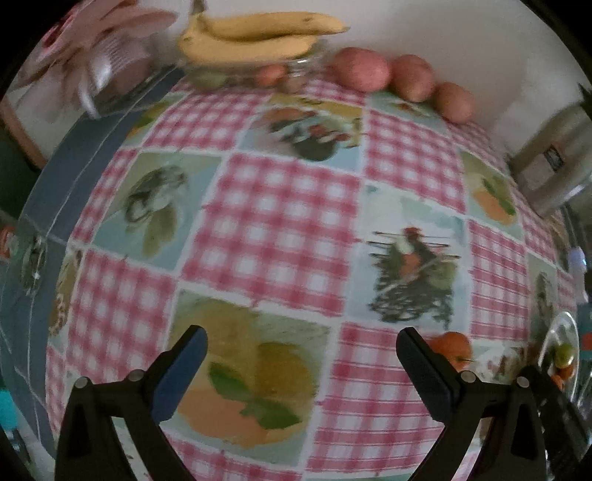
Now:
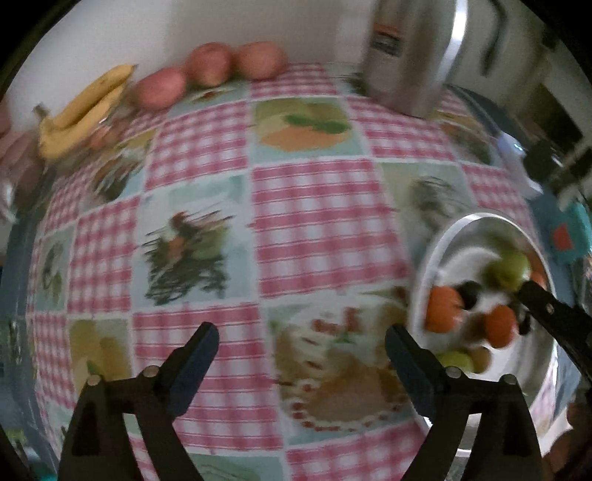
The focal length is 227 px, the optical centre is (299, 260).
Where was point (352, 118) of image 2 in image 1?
[515, 205]
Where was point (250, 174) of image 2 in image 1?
[467, 222]
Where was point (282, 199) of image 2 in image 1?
[486, 258]
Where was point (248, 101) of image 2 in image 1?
[452, 142]
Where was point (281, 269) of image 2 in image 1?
[482, 316]
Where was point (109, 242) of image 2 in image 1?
[306, 212]
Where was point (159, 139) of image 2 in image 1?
[371, 125]
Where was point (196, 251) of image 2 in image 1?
[430, 277]
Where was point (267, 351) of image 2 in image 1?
hidden
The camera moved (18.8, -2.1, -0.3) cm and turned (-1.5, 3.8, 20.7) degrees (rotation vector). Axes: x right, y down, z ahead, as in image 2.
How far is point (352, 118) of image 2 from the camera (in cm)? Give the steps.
Match in image 1: (515, 205)
Lens distortion: too large to triangulate
Estimated depth ~ 23.1 cm
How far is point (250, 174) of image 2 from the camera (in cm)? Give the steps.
Match in image 1: (467, 222)
Lens distortion: too large to triangulate
Estimated depth ~ 20.4 cm
